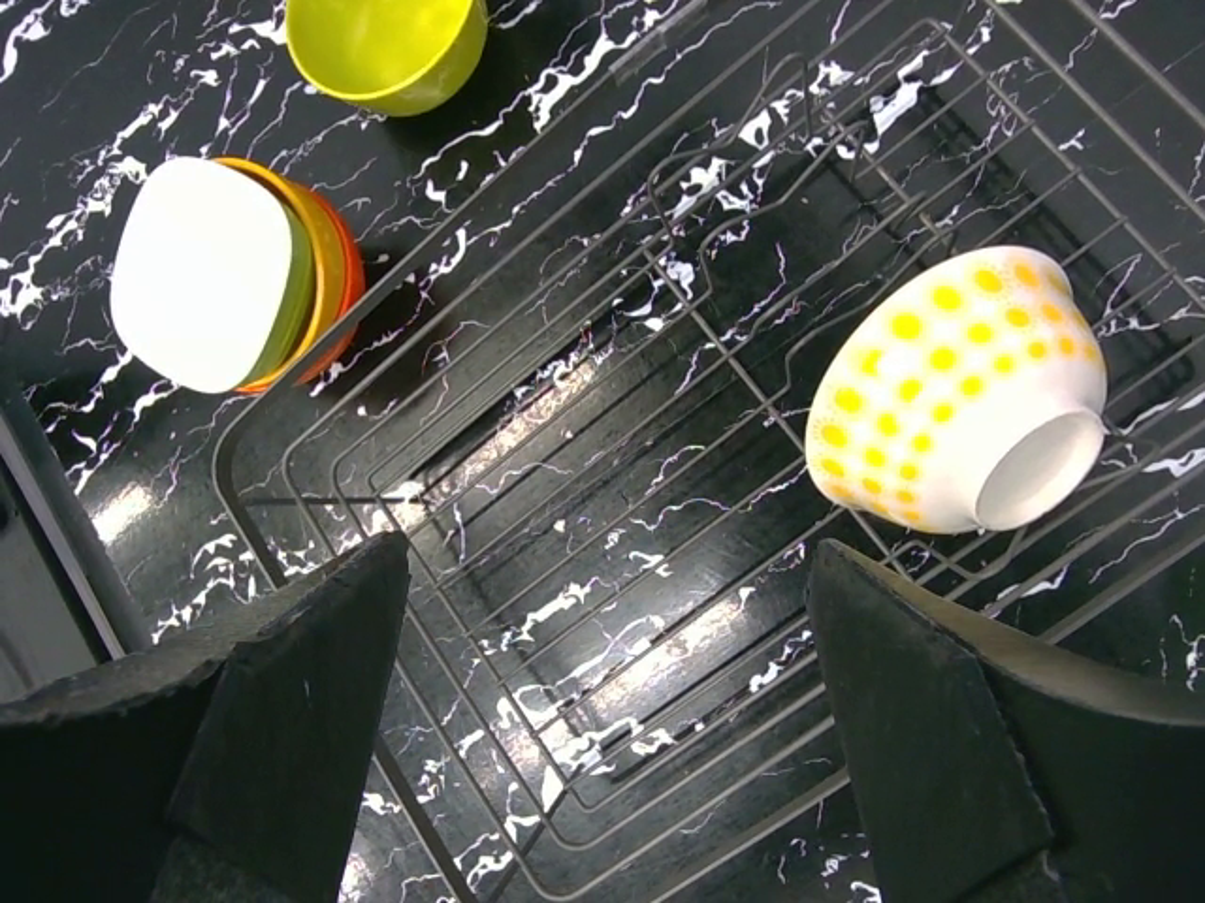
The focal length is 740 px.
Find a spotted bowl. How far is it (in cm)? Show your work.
Position in the image: (953, 388)
Opposite edges: (818, 390), (1106, 390)
Apparent size = 1106 − 818 = 288 px
Physical size ≈ 9.8 cm
Distance from the camera = focal length × physical size / apparent size = 740 × 9.8 / 288 = 25.2 cm
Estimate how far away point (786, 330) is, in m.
0.374
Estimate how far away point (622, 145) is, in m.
0.400
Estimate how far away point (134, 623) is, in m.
0.458
